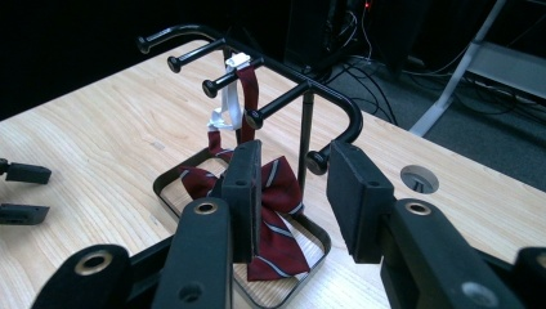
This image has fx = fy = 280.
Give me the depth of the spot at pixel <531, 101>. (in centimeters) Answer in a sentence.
The distance between the lens and the spot at pixel <531, 101> is 153.7 centimetres.
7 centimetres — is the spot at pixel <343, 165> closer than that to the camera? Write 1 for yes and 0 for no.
0
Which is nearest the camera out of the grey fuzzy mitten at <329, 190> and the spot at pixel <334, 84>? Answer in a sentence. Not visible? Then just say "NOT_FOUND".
NOT_FOUND
